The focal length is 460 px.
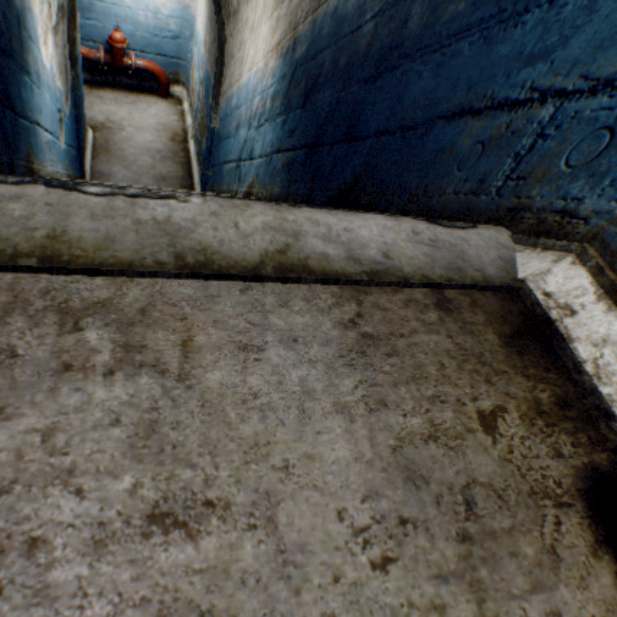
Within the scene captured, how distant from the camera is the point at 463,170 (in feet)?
5.43

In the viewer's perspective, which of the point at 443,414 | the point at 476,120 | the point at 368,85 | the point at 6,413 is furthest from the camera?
the point at 368,85

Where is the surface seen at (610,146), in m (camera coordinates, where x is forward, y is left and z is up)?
(1.17, -0.72, 0.38)

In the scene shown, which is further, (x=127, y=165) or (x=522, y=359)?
(x=127, y=165)

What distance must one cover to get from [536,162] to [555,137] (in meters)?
0.08

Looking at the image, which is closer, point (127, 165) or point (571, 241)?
point (571, 241)

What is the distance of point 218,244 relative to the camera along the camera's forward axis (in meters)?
1.03

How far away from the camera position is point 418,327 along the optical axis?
1.07 metres

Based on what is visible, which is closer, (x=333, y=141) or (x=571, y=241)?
(x=571, y=241)

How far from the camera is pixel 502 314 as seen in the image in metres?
1.20

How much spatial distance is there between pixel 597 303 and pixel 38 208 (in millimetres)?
1280

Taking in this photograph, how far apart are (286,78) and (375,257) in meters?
2.81

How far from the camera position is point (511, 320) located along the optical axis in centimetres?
119

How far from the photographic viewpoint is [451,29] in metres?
1.74

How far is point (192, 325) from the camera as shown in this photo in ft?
2.91

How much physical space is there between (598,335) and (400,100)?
136 centimetres

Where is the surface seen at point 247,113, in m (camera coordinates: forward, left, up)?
(4.58, 0.61, 1.88)

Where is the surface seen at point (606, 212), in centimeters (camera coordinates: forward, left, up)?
(117, -72, 23)

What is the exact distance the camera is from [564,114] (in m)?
1.29

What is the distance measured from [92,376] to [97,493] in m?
0.20

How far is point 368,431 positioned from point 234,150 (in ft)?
15.6

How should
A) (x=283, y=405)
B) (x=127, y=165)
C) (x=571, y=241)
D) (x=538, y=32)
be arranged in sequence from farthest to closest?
(x=127, y=165), (x=538, y=32), (x=571, y=241), (x=283, y=405)

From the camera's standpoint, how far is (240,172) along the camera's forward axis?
4834 mm
